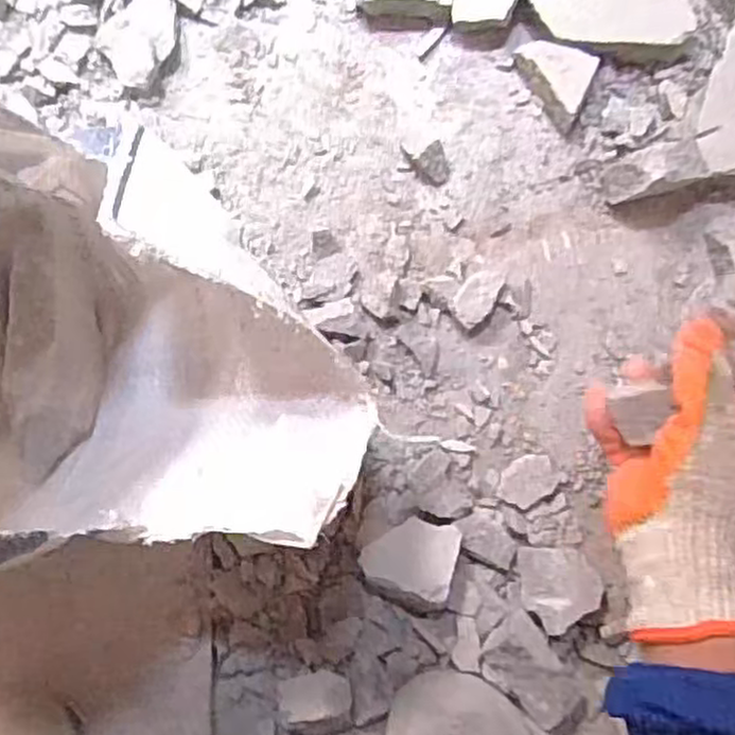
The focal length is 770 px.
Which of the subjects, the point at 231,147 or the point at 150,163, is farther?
the point at 231,147

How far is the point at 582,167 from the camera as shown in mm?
632

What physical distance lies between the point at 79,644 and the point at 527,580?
0.331 meters

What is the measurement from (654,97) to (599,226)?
0.364ft

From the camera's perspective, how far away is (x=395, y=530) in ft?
1.872

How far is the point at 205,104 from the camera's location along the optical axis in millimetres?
620

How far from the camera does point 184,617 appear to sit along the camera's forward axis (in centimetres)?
54.9

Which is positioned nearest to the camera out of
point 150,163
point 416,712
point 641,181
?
point 150,163

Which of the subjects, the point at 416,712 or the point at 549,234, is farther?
the point at 549,234

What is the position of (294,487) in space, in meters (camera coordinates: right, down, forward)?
(-0.041, 0.065, 0.416)

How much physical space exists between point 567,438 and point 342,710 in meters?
0.263

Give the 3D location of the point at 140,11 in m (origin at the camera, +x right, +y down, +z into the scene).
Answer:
(-0.184, -0.288, 0.601)

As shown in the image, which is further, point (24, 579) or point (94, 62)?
point (94, 62)

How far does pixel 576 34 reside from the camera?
62.8 centimetres

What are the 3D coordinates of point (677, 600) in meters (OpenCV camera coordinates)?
(0.153, 0.117, 0.403)

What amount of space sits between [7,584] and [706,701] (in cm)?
45.3

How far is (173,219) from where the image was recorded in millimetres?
419

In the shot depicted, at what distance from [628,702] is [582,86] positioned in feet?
1.424

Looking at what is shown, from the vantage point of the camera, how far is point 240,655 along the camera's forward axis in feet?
1.854

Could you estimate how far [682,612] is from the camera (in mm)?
400

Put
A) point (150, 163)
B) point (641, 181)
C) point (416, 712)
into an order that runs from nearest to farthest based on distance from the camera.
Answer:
point (150, 163) → point (416, 712) → point (641, 181)

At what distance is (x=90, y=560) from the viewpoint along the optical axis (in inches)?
21.50

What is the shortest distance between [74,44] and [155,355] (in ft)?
0.907
